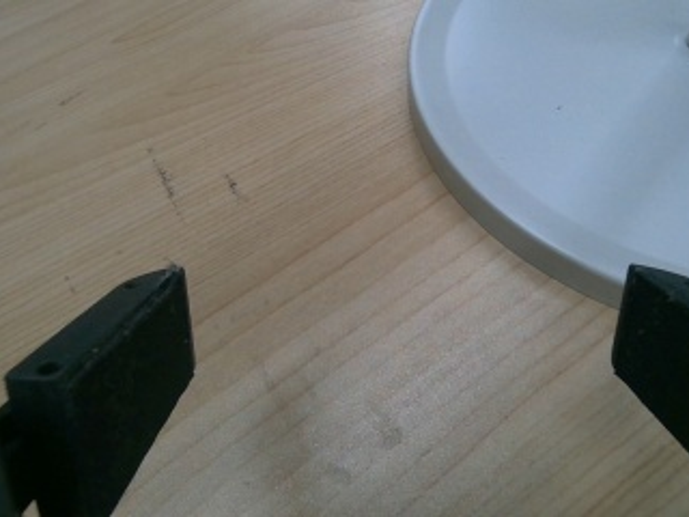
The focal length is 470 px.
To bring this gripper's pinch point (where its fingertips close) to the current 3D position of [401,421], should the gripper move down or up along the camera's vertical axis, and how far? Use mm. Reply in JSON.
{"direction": "down", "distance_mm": 35}

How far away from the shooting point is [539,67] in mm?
160

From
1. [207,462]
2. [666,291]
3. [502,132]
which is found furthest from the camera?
[502,132]

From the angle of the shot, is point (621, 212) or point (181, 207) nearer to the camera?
point (621, 212)

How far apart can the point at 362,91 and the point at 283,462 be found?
0.438 feet

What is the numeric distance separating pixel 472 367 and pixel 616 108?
97 millimetres

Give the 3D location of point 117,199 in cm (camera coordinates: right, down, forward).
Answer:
(-8.2, -2.1, 16.9)

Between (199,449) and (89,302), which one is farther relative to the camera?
(89,302)

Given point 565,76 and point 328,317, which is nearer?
point 328,317

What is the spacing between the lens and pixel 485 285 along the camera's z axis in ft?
0.44

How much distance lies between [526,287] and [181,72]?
0.17m

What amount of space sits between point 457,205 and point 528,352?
0.165 ft

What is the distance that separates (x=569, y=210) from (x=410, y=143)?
2.30 inches

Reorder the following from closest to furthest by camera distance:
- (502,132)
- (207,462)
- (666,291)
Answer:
(666,291), (207,462), (502,132)

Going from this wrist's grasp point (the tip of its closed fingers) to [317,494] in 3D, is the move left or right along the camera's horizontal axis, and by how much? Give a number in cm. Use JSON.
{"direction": "left", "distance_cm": 1.8}

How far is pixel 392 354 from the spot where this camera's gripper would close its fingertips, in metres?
0.03

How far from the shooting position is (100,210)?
0.17m

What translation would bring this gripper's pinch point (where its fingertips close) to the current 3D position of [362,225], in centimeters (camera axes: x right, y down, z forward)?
(-0.6, -1.7, 3.7)

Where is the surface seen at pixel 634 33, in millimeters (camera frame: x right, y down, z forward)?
(102, -80, 162)

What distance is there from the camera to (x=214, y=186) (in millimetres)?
166

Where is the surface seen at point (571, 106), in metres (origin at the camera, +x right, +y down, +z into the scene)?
(0.074, -0.049, 0.150)

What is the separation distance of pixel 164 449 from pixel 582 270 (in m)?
0.12

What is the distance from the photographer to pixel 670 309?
6.9cm

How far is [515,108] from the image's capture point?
0.499 ft

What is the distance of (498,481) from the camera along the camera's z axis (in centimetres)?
10.9

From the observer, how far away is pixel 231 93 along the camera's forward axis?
0.19 metres

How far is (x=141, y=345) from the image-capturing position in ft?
0.24
